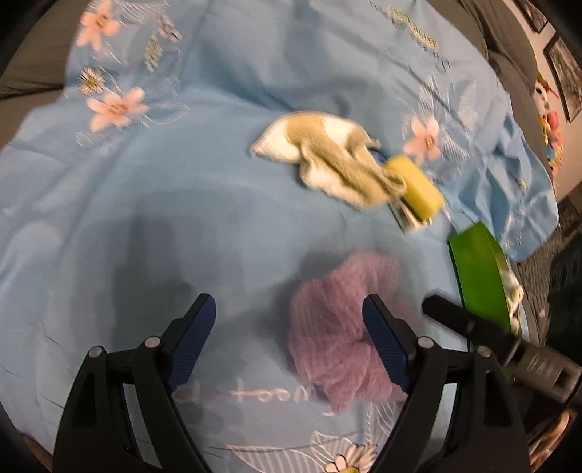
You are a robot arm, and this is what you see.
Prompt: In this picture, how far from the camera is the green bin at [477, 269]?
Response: Approx. 24.7cm

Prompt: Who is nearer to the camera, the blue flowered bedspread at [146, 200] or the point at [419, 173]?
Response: The blue flowered bedspread at [146, 200]

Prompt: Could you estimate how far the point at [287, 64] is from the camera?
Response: Approx. 23.9cm

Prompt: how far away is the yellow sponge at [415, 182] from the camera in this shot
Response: Approx. 24.9cm

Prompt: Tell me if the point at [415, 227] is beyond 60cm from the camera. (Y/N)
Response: N

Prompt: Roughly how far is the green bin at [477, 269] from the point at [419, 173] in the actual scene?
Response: Approx. 17.1cm

